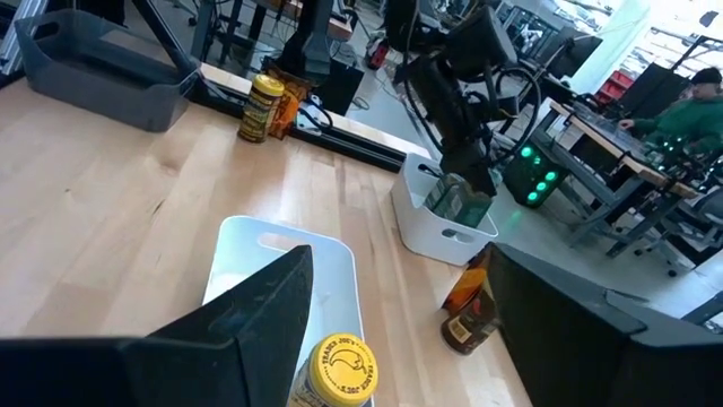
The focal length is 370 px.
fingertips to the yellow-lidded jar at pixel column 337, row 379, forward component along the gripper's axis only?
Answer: Along where the gripper points, the separation between its tips and the yellow-lidded jar at pixel column 337, row 379 is 8.9 centimetres.
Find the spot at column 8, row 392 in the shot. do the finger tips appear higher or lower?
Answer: The finger tips are higher in the shot.
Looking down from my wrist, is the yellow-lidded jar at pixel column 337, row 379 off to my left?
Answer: yes
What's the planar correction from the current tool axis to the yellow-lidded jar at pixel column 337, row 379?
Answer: To line the gripper up with the yellow-lidded jar at pixel column 337, row 379 in its own frame, it should move 2.6 centimetres left and 13.9 centimetres down.
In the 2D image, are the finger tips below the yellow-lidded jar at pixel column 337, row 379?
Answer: No.
